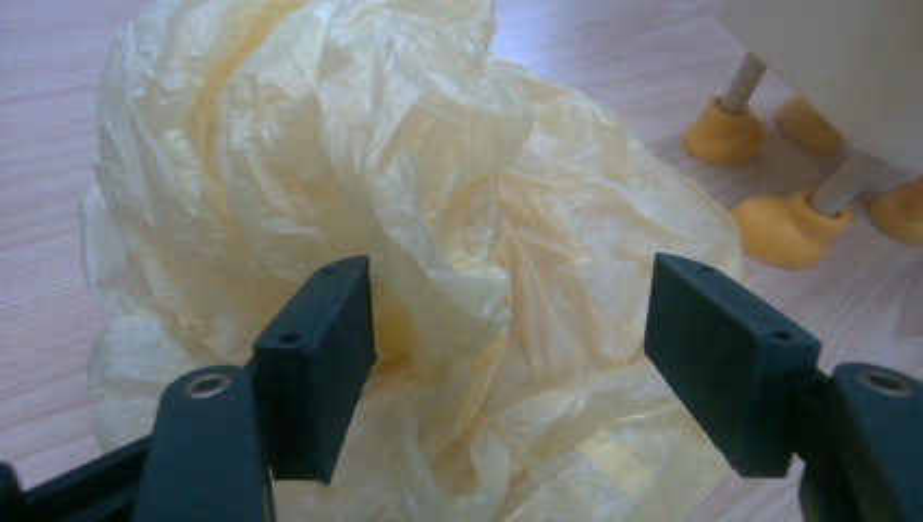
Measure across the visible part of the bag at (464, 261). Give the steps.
True size ≈ 24.9 cm
Opposite edges: (85, 261), (741, 261)
Size in the image = 741 - 85 = 656 px
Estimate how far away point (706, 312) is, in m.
0.08
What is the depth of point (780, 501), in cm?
16.6
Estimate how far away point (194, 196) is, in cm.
9.8
